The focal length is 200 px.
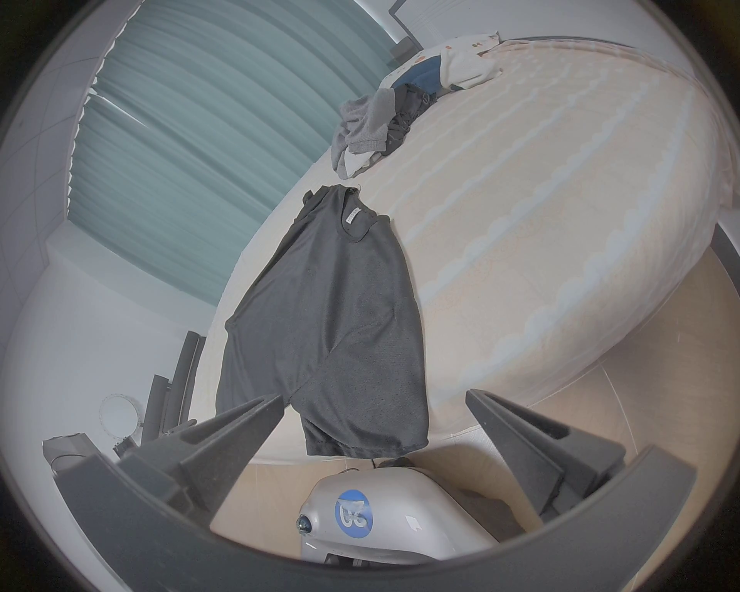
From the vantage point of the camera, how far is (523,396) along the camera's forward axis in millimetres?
137

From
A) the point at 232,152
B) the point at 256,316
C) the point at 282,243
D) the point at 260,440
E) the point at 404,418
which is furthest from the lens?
the point at 232,152

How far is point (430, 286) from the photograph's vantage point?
0.547 ft

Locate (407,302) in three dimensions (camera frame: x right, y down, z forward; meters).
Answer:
(0.033, 0.006, 0.170)

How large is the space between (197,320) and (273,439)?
271.8cm

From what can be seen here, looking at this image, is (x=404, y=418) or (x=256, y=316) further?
(x=256, y=316)

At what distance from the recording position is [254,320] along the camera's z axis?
1.415ft

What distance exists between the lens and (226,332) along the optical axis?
637mm

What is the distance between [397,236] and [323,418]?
0.693ft

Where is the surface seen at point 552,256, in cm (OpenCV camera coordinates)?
(12.5, -2.7, 10.5)

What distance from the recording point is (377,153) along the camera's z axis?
0.384m

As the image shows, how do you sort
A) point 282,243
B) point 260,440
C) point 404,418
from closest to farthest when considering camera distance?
1. point 260,440
2. point 404,418
3. point 282,243

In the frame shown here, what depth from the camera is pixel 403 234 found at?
221mm

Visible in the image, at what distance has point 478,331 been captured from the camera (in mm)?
126

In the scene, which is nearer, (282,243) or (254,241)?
(282,243)

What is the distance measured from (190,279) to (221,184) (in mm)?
1321

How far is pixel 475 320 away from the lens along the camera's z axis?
13.0 centimetres

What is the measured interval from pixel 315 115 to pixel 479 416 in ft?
5.866

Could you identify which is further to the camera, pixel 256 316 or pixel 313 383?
pixel 256 316

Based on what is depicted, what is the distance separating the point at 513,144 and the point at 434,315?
22.2 cm

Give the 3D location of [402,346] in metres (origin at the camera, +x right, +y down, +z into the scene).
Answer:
(0.027, 0.040, 0.158)

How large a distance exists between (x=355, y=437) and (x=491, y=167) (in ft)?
1.013

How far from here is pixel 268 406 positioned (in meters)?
0.076
